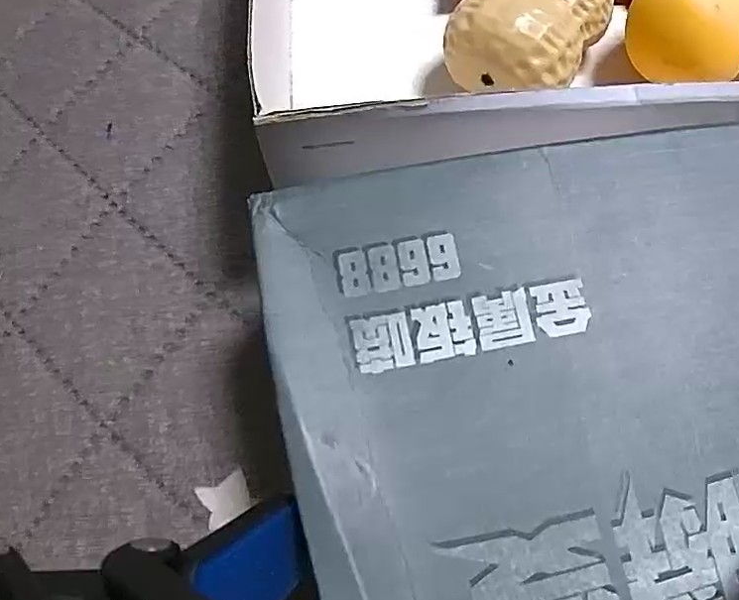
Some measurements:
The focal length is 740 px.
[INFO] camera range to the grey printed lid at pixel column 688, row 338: 14.9 cm.
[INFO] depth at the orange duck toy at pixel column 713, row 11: 20.5 cm.
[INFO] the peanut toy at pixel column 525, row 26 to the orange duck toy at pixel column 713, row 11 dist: 6.1 cm.
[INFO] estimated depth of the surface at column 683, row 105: 17.3 cm.
